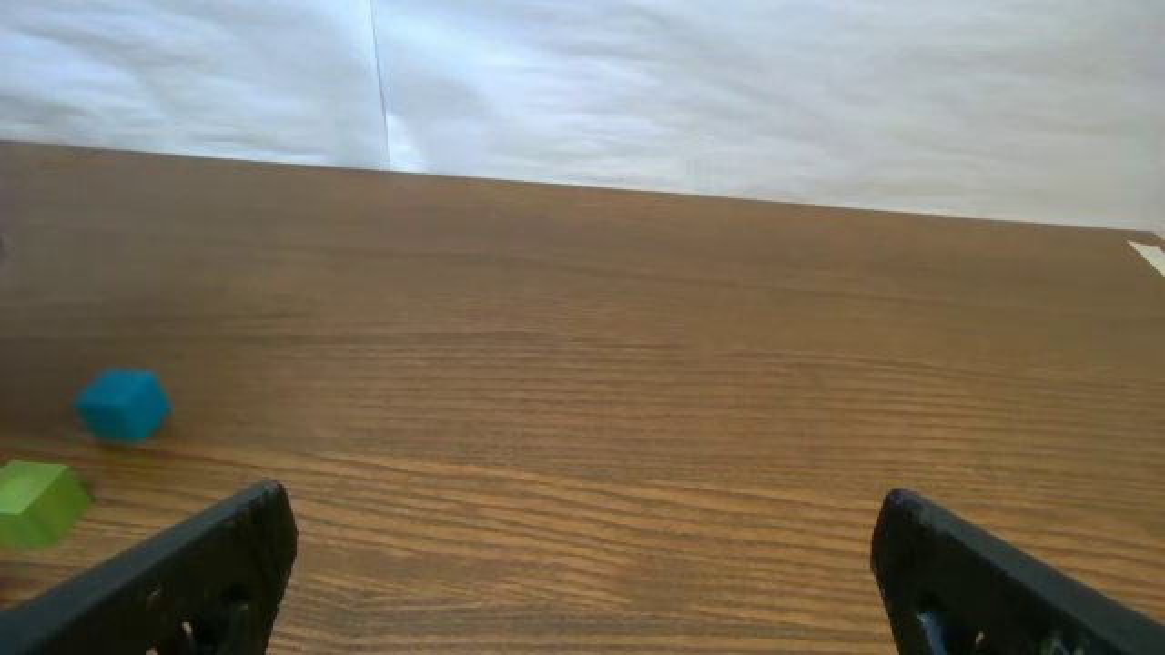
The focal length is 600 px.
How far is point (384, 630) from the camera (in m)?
0.241
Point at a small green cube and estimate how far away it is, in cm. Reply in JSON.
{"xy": [42, 492], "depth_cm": 26.0}
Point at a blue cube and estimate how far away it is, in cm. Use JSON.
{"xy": [122, 406], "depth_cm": 30.5}
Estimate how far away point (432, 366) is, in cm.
37.7
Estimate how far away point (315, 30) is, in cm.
55.2
